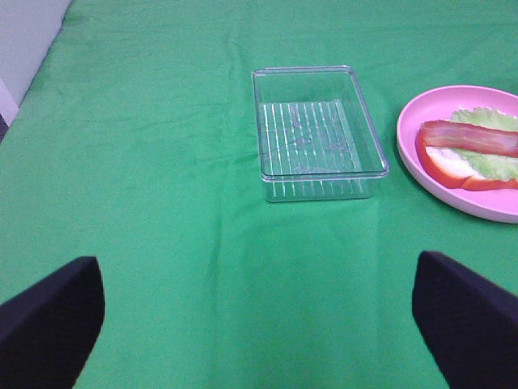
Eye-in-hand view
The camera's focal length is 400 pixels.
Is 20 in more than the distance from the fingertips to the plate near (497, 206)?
yes
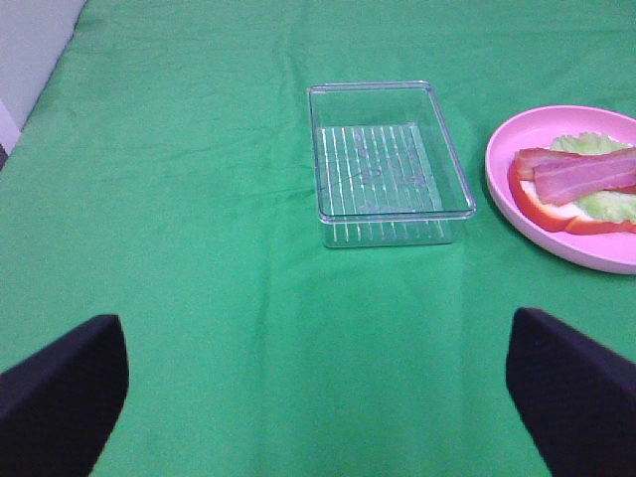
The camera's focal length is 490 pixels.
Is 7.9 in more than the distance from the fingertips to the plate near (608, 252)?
no
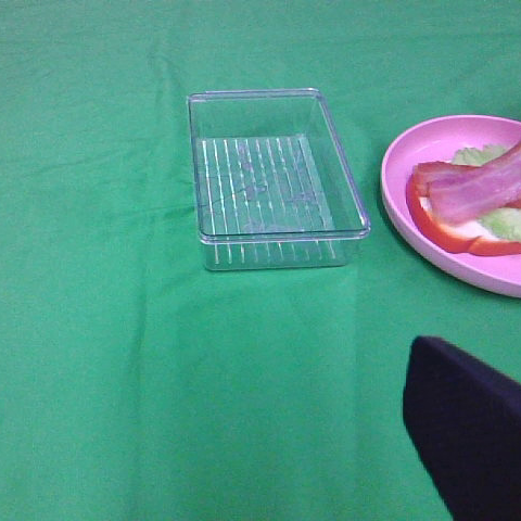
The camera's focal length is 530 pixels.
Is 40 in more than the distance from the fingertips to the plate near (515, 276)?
yes
